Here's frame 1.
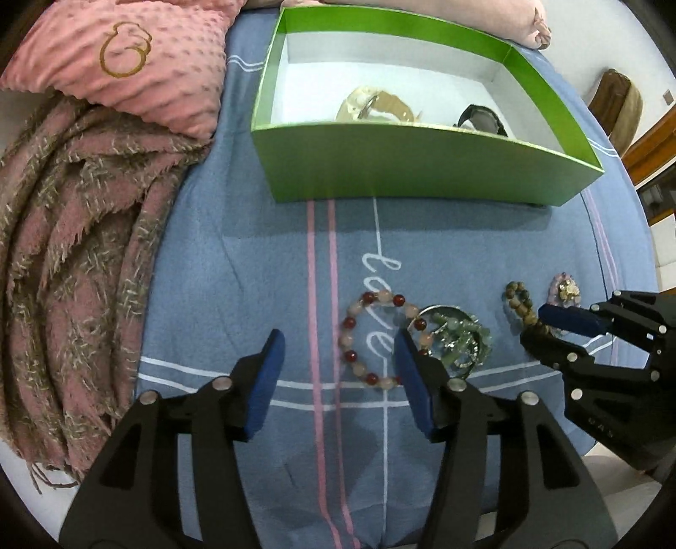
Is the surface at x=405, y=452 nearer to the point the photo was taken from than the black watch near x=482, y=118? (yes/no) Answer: Yes
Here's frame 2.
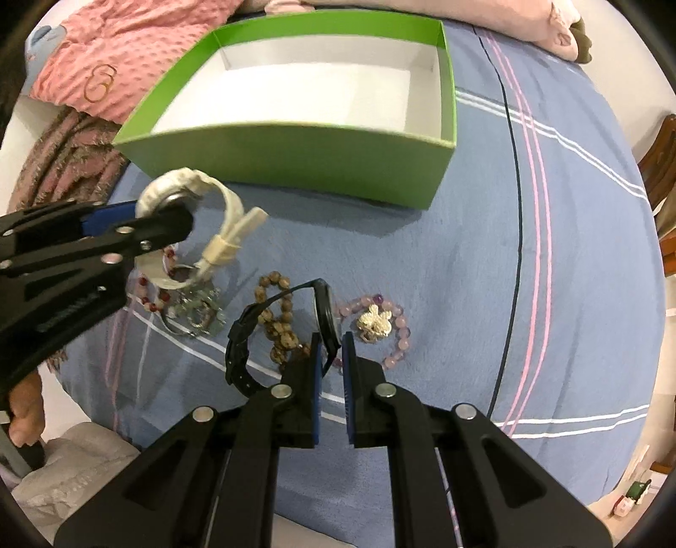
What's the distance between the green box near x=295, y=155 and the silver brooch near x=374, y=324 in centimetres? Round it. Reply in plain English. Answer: Straight-line distance, the green box near x=295, y=155 to the silver brooch near x=374, y=324: 12 centimetres.
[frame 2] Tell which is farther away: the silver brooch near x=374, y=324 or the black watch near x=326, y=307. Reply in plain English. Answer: Checking the silver brooch near x=374, y=324 against the black watch near x=326, y=307, the farther from the camera turns out to be the silver brooch.
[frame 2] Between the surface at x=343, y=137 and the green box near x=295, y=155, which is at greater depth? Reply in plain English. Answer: Comparing the green box near x=295, y=155 and the surface at x=343, y=137, the more distant object is the green box near x=295, y=155.
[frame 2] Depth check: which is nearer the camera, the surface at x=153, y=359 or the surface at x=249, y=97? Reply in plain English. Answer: Of the surface at x=153, y=359 and the surface at x=249, y=97, the one in front from the camera's view is the surface at x=153, y=359.
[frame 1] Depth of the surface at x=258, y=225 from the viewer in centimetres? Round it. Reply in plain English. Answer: The picture puts the surface at x=258, y=225 at a depth of 17 centimetres.
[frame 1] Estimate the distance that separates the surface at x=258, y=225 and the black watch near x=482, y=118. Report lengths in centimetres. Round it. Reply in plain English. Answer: In the real scene, the surface at x=258, y=225 and the black watch near x=482, y=118 are separated by 21 centimetres, point to point.
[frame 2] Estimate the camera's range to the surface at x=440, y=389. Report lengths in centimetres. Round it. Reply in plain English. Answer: The estimated depth of the surface at x=440, y=389 from the camera is 15 centimetres.
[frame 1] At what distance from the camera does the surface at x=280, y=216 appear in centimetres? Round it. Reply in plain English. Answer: The camera sees the surface at x=280, y=216 at a depth of 17 centimetres.
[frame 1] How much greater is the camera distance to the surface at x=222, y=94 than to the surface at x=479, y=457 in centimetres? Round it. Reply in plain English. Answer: Measured from the camera, the surface at x=222, y=94 sits behind the surface at x=479, y=457 by 14 centimetres.
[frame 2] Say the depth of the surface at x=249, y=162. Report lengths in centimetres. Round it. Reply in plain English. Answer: The depth at the surface at x=249, y=162 is 16 centimetres.
